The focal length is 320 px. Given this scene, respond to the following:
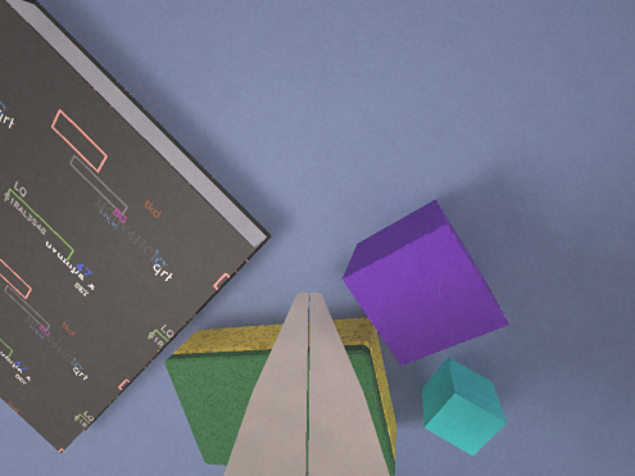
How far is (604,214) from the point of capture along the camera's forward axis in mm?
123

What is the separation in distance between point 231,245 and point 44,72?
0.111 metres

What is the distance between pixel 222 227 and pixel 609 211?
0.154 metres

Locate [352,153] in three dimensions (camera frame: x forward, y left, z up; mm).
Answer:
(139, -15, 37)

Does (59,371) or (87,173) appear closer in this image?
(87,173)

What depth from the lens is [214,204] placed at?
0.148m

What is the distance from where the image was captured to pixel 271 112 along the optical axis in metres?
0.142

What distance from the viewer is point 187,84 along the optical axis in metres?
0.148

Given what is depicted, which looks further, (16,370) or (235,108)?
(16,370)

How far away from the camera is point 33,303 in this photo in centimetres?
19.1

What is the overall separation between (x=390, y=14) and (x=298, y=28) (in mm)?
36

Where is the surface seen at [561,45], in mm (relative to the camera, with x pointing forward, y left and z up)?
(111, -84, 66)

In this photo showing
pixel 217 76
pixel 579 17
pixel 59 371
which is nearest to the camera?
pixel 579 17

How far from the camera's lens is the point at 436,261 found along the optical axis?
0.342 ft

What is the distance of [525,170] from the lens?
0.410 ft

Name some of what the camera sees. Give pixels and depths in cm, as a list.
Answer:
- sponge (235, 367): 15.5 cm
- cube (421, 286): 10.8 cm
- book (89, 227): 16.2 cm
- block (462, 407): 13.7 cm

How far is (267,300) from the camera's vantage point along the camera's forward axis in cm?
17.4

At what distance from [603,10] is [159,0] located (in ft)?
0.552
